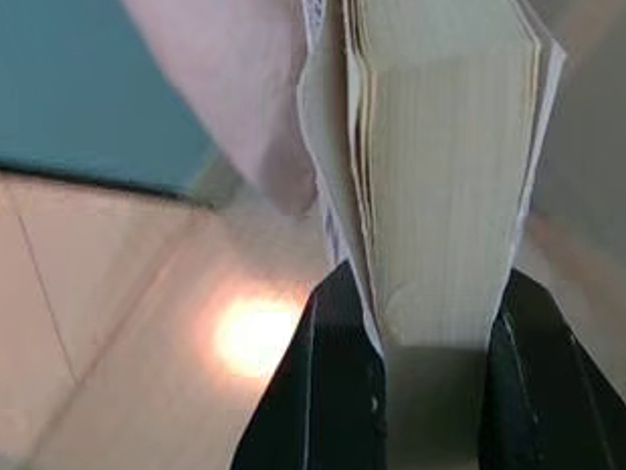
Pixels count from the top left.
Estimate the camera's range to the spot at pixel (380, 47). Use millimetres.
roughly 74 millimetres
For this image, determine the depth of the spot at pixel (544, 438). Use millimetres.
roughly 72 millimetres
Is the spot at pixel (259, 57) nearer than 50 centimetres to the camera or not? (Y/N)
Y
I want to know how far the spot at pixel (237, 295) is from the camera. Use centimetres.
roughly 110.2 centimetres
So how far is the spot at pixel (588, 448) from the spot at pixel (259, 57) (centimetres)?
roughly 28.6 centimetres
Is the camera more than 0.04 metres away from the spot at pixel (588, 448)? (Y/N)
Y
